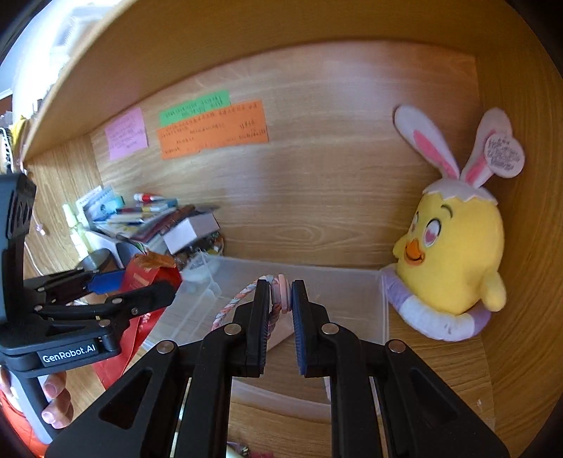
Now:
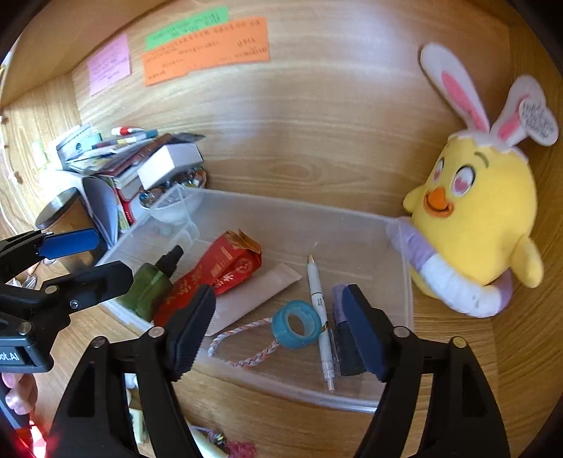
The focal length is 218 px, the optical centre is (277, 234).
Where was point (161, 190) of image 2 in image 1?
[186, 255]
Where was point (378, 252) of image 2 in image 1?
[369, 297]
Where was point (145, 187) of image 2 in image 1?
[171, 252]
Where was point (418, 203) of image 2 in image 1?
[401, 253]
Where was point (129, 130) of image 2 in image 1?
[151, 199]
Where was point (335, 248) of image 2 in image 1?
[334, 298]
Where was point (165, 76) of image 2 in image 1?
[180, 152]
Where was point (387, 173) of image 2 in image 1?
[376, 227]
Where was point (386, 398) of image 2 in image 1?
on the gripper
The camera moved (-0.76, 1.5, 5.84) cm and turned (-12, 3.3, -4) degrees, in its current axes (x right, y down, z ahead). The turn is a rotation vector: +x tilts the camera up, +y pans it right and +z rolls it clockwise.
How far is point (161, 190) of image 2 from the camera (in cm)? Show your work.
In image 1: (186, 255)
Lens distortion: too large to triangulate
Estimated depth ≈ 27.1 cm
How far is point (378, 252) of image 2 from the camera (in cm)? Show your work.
In image 1: (369, 297)
Lens distortion: too large to triangulate
Estimated depth ≈ 21.2 cm
